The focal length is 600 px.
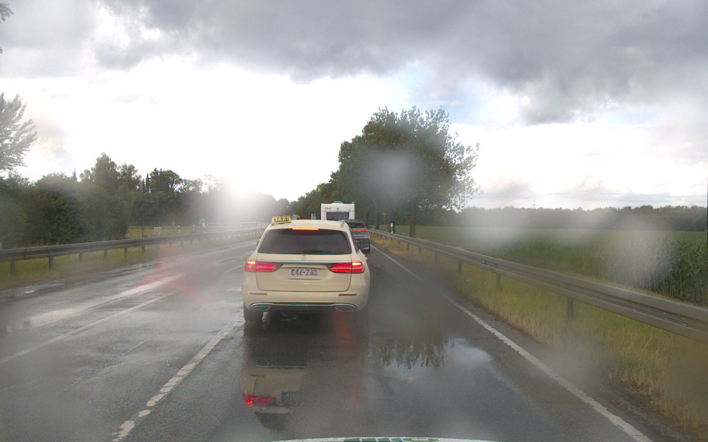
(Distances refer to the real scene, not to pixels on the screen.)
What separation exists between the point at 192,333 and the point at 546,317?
504cm

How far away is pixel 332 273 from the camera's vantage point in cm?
782

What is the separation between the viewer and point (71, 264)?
1896 centimetres

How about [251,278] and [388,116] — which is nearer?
[251,278]

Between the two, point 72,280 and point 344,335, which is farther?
point 72,280

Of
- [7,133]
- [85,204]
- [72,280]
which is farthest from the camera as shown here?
[7,133]

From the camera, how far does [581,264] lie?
26.8 m

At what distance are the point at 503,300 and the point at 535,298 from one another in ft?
3.12

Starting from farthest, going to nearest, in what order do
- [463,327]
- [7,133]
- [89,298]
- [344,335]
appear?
[7,133], [89,298], [463,327], [344,335]

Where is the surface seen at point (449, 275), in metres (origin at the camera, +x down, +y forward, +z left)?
(1.44, 15.45, -2.32)

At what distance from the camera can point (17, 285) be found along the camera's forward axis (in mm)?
13543

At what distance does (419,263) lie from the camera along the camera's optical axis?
19.8 m

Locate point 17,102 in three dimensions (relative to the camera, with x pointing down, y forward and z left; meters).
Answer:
(-9.34, 50.71, 29.14)

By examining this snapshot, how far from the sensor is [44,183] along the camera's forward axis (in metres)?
46.2

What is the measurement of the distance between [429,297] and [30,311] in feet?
23.6

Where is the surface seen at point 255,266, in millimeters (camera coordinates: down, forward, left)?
(620, 7871, 1378)

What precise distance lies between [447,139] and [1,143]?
36.2 meters

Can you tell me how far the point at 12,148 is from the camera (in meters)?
52.5

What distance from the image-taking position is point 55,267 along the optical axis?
17.7m

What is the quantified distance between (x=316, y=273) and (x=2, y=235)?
37.9 m

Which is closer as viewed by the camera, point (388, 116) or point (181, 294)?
point (181, 294)

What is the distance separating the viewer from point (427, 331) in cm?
830

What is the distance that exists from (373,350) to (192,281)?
8273 millimetres
